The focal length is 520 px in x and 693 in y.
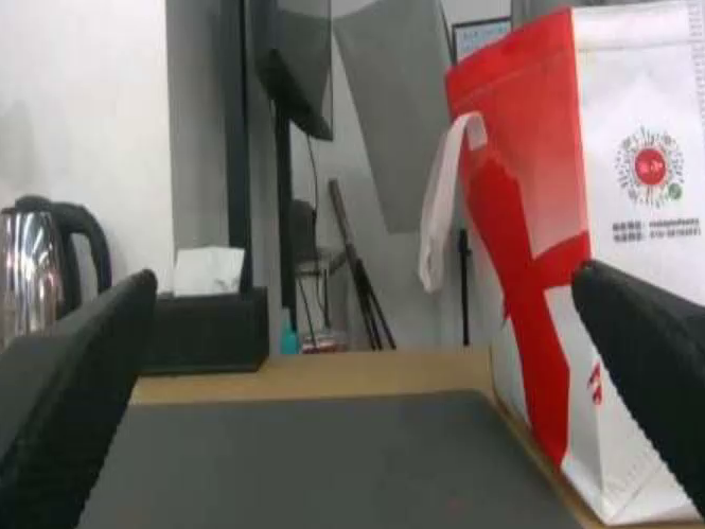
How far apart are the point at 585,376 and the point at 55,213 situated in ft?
2.727

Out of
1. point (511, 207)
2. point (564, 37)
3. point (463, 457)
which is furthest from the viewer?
point (463, 457)

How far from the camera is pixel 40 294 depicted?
2.707ft

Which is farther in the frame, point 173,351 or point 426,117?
point 426,117

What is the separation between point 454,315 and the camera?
10.738ft

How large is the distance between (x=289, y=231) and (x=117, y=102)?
2.251ft

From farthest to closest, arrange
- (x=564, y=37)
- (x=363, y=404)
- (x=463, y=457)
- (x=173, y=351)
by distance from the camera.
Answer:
(x=173, y=351), (x=363, y=404), (x=463, y=457), (x=564, y=37)

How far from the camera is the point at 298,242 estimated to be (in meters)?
2.002

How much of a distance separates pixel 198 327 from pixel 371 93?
1.227 metres

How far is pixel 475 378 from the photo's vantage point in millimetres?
758

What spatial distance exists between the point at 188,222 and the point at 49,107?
0.307 m

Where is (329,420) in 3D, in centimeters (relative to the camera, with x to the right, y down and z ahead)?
(-2.8, 13.7, 61.6)

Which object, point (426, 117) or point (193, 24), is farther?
point (426, 117)

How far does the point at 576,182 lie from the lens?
390mm

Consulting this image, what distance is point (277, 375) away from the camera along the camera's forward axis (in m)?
0.813

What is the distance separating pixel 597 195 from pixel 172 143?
0.767 m

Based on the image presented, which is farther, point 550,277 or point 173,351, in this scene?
point 173,351

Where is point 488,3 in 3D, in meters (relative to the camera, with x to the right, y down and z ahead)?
(0.752, -1.087, 2.868)

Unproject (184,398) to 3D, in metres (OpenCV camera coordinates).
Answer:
(-0.234, 0.140, 0.721)

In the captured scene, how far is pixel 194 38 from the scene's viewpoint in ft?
3.419

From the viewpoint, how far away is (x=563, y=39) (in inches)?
15.39

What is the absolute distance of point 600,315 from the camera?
124 mm

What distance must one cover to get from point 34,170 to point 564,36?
3.113 ft
